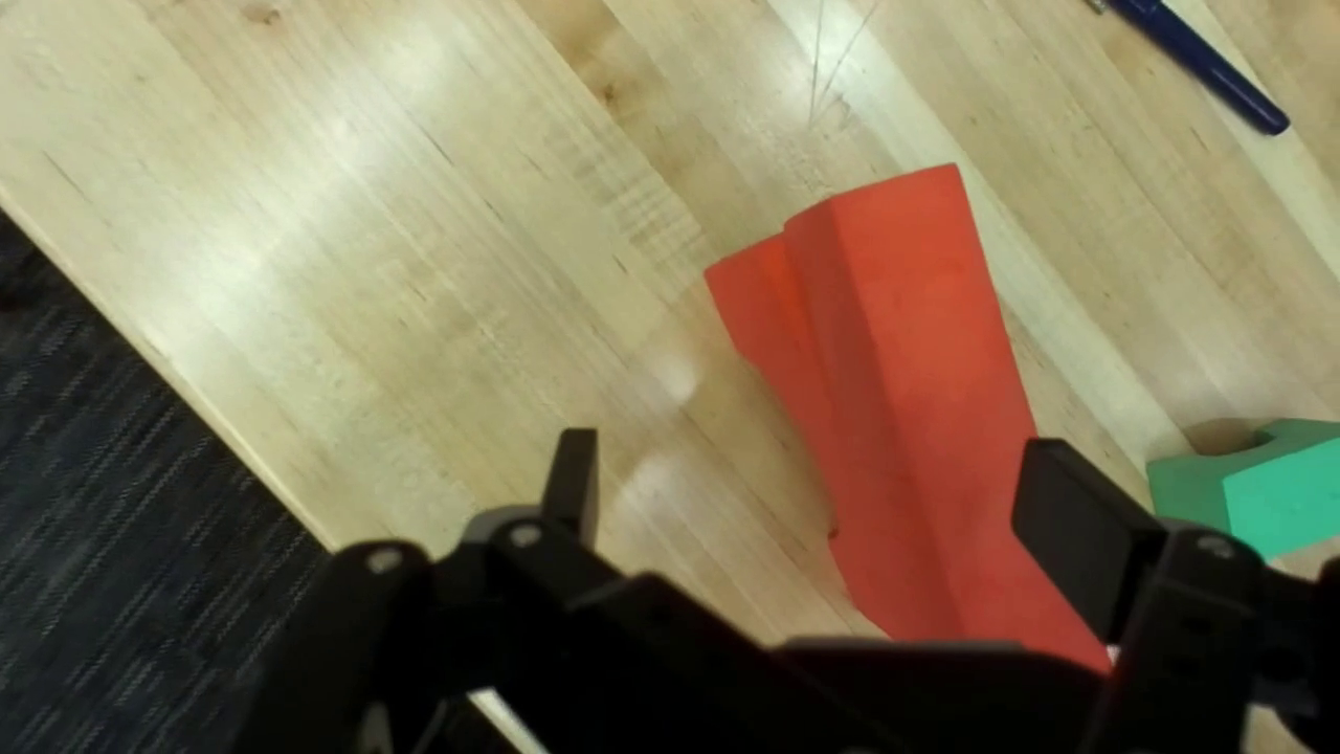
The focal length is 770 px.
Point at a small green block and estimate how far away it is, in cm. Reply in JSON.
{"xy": [1258, 493], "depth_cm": 29.9}
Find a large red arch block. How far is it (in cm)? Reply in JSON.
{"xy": [858, 307], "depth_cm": 19.2}
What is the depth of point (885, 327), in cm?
19.2
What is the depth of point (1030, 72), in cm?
32.4
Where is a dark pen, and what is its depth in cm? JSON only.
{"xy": [1249, 103], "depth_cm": 32.7}
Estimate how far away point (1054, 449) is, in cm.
14.8
